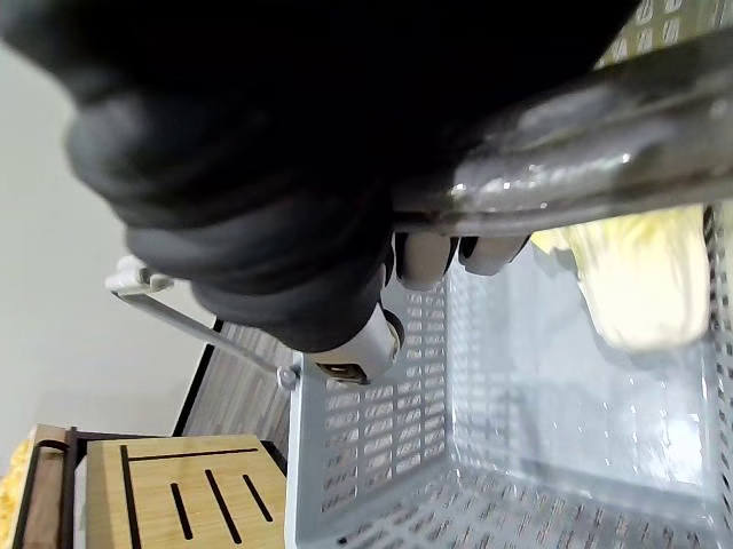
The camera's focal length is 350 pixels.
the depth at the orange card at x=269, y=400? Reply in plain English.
This image doesn't seem to have an orange card in it.
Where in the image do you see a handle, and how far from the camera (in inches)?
x=596, y=127, 2.0 inches
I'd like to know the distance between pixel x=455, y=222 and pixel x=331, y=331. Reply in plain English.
The segment joining pixel x=455, y=222 and pixel x=331, y=331 has a length of 1.3 inches.
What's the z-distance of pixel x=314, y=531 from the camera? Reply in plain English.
The camera sees pixel x=314, y=531 at a depth of 8.7 inches.
